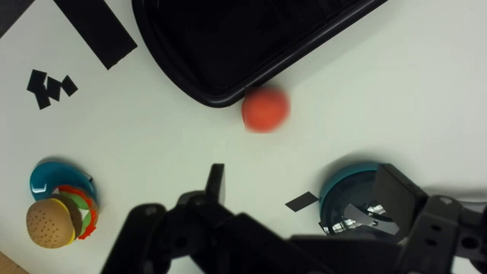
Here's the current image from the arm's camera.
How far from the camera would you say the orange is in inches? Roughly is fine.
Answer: 11 inches
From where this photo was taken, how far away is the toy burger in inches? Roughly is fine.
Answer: 13 inches
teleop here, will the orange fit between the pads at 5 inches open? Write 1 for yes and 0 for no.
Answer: 1
